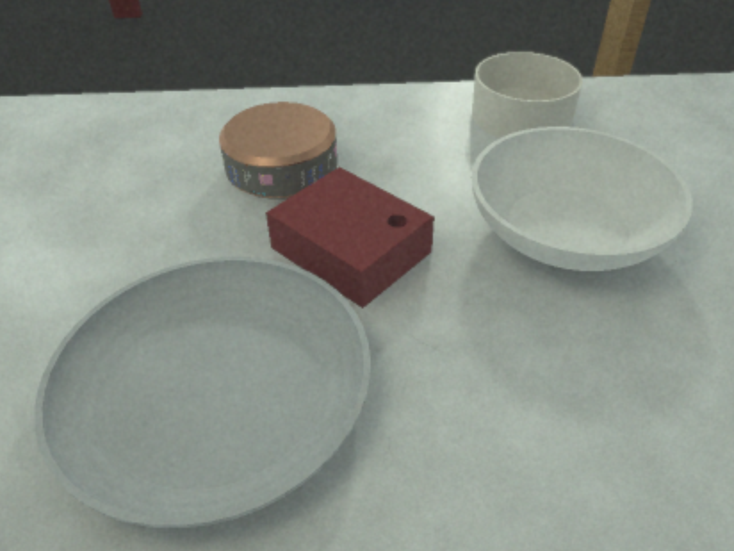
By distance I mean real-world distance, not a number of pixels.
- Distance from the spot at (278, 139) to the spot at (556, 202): 0.201 m
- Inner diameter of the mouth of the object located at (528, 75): 0.082 m
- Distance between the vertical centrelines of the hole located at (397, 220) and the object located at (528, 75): 0.210 m
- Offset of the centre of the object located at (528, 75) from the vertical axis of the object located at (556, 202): 0.153 m
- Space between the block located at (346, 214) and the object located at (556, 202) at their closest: 0.028 m
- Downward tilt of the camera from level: 44 degrees
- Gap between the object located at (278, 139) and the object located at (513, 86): 0.125 m
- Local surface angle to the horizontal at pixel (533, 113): 89 degrees
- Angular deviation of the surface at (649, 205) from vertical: 44 degrees
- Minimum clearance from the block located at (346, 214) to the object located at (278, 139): 0.020 m
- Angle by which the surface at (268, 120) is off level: 0 degrees
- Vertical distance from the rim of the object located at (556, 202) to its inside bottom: 0.034 m
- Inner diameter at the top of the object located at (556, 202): 0.129 m
